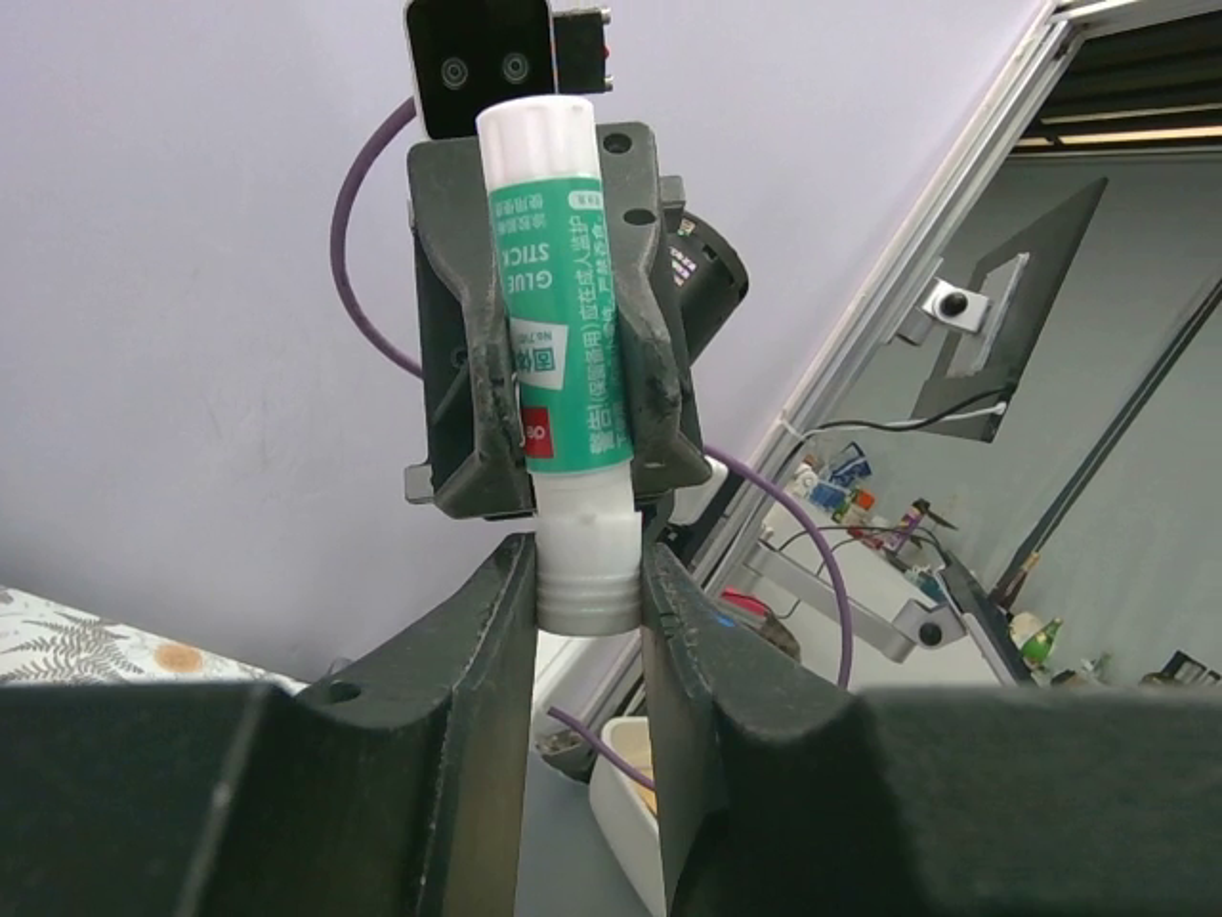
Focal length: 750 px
A ruler laid along the small white cap at pixel (537,138) would read about 0.018 meters.
The small white cap at pixel (537,138) has a width of 0.012 meters.
